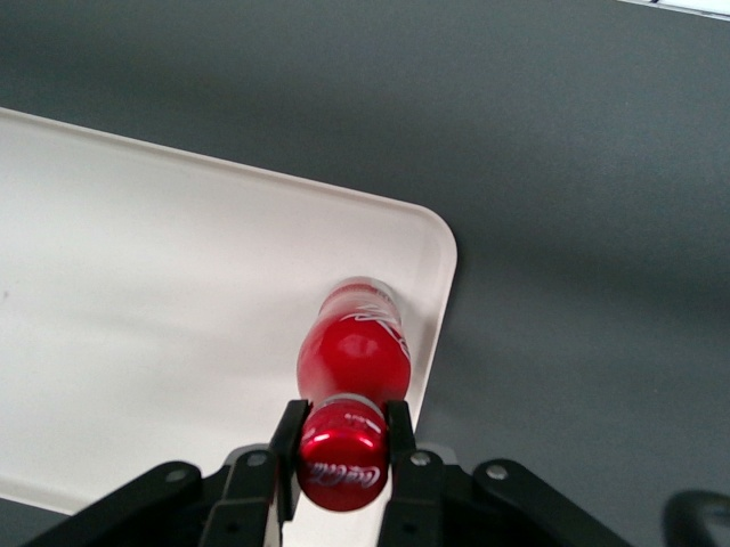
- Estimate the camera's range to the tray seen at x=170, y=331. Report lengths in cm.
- Around 31.1 cm.
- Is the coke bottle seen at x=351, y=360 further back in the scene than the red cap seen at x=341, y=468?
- Yes.
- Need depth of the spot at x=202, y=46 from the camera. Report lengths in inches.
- 12.0 in.
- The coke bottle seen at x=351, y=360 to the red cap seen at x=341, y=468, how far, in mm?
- Best guess: 52 mm.
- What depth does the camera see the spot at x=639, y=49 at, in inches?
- 11.8 in from the camera.
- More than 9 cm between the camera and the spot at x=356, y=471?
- Yes.
